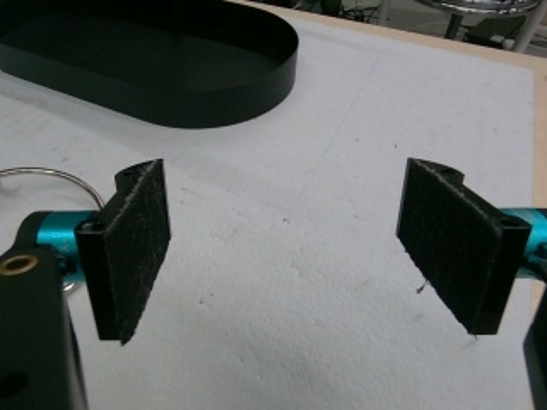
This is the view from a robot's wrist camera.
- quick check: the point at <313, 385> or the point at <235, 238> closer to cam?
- The point at <313, 385>.
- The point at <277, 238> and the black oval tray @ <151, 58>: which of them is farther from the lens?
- The black oval tray @ <151, 58>.
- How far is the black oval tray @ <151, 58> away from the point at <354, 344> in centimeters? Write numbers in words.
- Twenty-nine centimetres.
